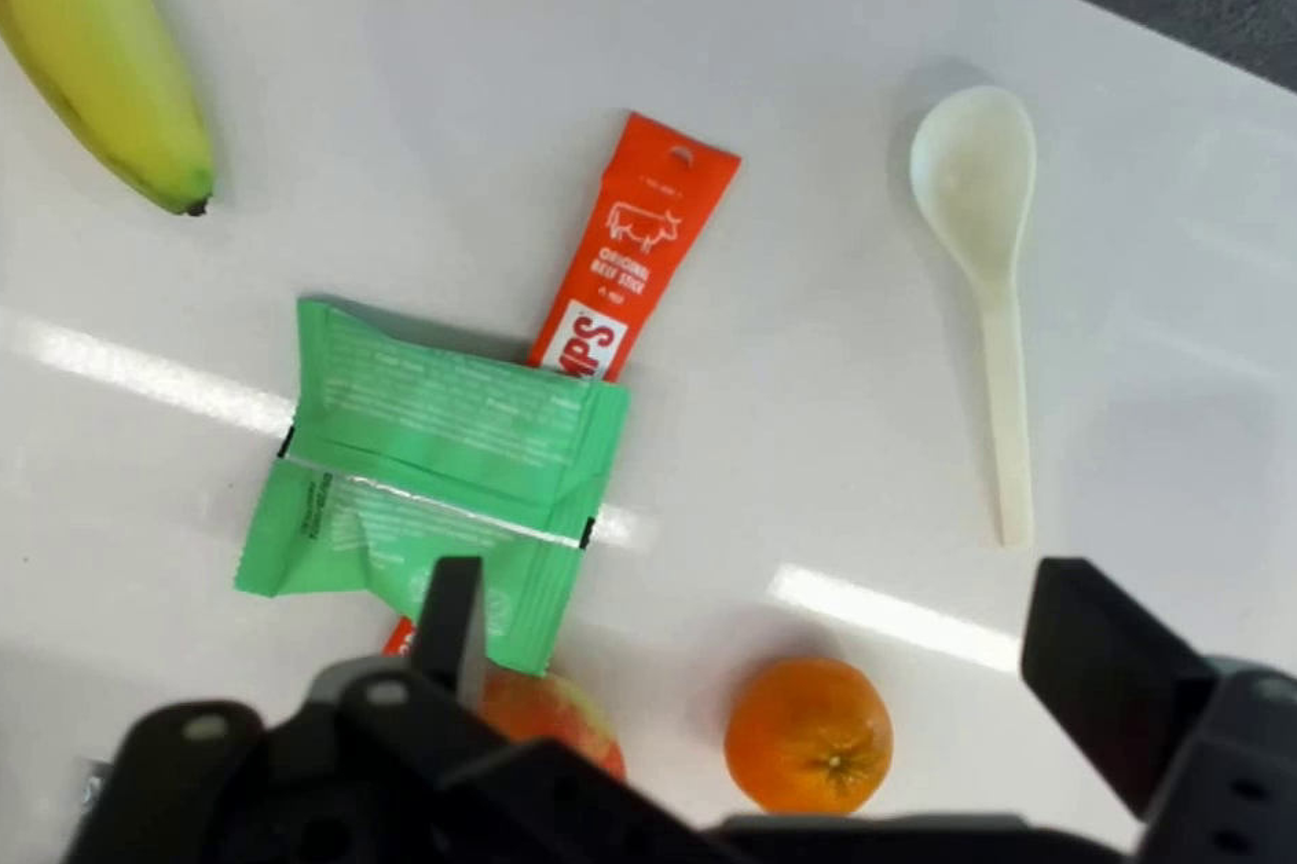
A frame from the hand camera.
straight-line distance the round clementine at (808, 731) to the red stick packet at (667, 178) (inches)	7
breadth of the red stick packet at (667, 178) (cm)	3
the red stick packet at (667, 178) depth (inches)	11
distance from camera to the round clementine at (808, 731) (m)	0.31
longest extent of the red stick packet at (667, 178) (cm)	8
